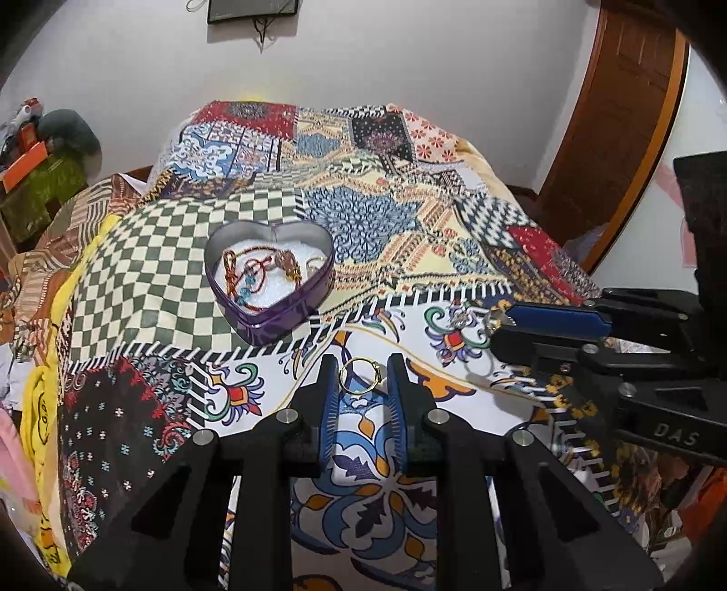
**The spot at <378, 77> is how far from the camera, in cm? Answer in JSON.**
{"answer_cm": 109}

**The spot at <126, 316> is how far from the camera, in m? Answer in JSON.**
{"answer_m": 0.16}

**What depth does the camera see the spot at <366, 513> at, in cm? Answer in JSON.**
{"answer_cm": 9}

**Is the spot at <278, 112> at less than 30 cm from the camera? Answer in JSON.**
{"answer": false}

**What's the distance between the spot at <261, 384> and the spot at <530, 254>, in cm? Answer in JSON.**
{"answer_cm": 33}

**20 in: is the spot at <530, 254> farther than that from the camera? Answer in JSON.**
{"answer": false}

